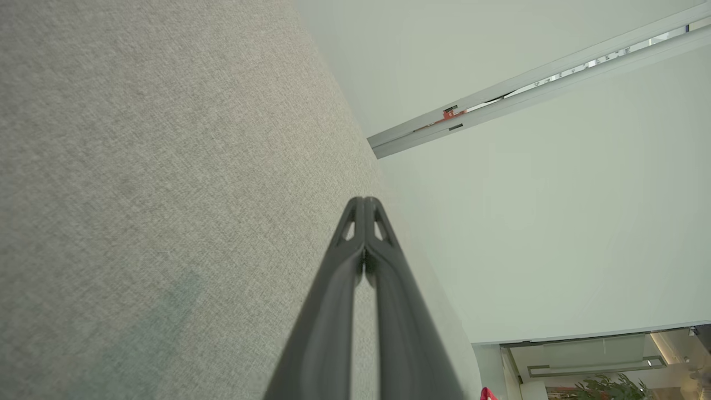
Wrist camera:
**Question:** Is the spot at (469, 204) nearer the camera than the spot at (254, 227), or is it the reverse? Answer in a sentence.
**Answer:** Of the spot at (469, 204) and the spot at (254, 227), the one in front from the camera's view is the spot at (254, 227).

**Question:** How far are the spot at (254, 227) and the spot at (641, 120) from each other in centimetres? Round it. Answer in a sentence.
**Answer:** The direct distance between the spot at (254, 227) and the spot at (641, 120) works out to 83 cm.

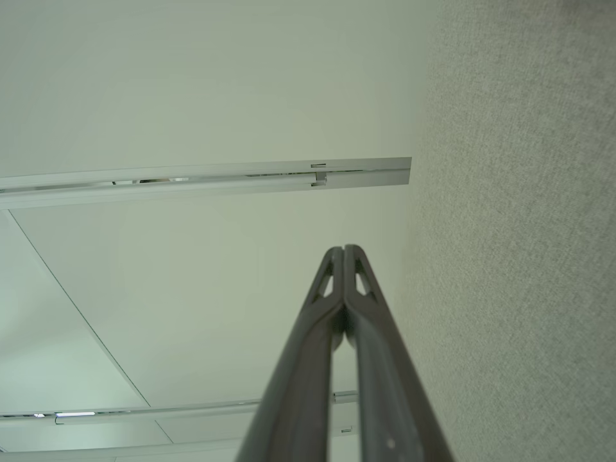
**Question:** Is the spot at (4, 78) nearer the camera than the spot at (507, 111), or is it the reverse? Answer in a sentence.
**Answer:** Of the spot at (4, 78) and the spot at (507, 111), the one in front from the camera's view is the spot at (507, 111).

**Question:** How far are the spot at (0, 107) and the spot at (4, 78) from each other in centimetres? Round it. Answer in a sentence.
**Answer:** The direct distance between the spot at (0, 107) and the spot at (4, 78) works out to 6 cm.

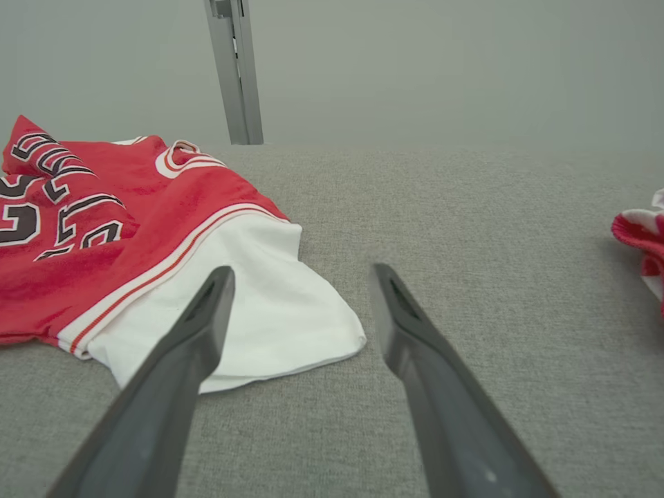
**Question:** Is the spot at (352, 458) nearer the camera than the spot at (356, 341), or is it the reverse? Answer in a sentence.
**Answer:** Of the spot at (352, 458) and the spot at (356, 341), the one in front from the camera's view is the spot at (352, 458).

**Question:** How far are the spot at (352, 458) and the spot at (97, 225) from each other in centimetres? Round it. Answer in a sentence.
**Answer:** The direct distance between the spot at (352, 458) and the spot at (97, 225) works out to 22 cm.

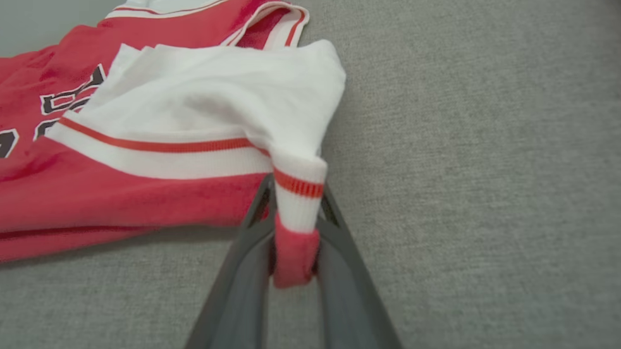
**Question:** Is the spot at (482, 73) nearer the camera than the spot at (513, 291), or is it the reverse? Answer in a sentence.
**Answer:** Of the spot at (482, 73) and the spot at (513, 291), the one in front from the camera's view is the spot at (513, 291).

**Question:** How far are the spot at (482, 73) and the spot at (207, 252) from each other in centimetres? Round it. Answer in a sentence.
**Answer:** The direct distance between the spot at (482, 73) and the spot at (207, 252) works out to 15 cm.

